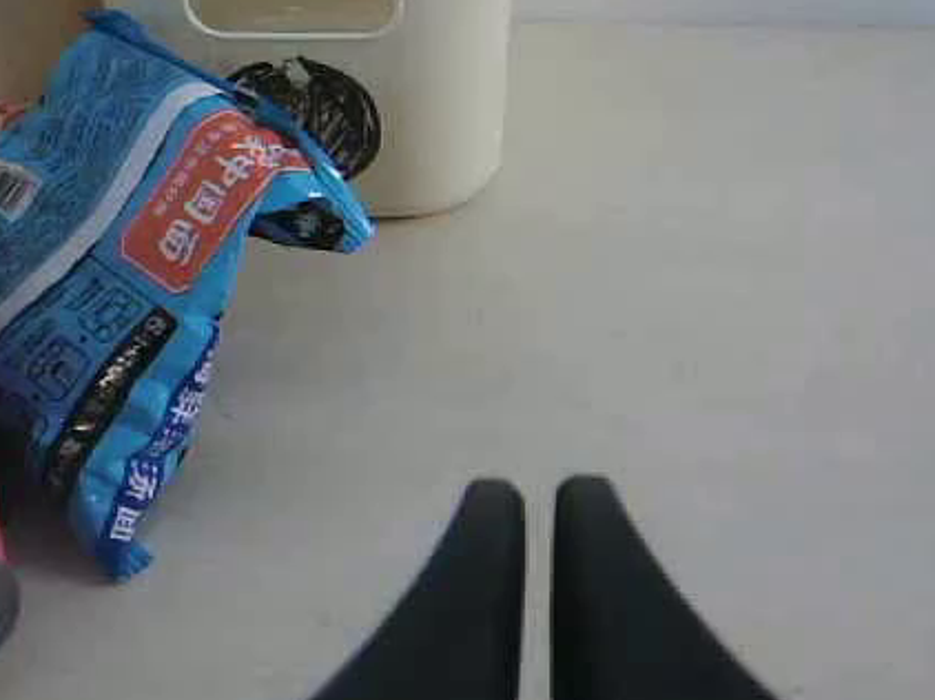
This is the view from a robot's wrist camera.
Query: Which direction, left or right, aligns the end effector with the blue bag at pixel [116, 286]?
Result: left
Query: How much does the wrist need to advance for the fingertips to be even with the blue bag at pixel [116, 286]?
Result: roughly 21.0cm
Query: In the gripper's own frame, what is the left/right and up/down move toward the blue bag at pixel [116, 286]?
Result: left 12.9cm; down 5.2cm
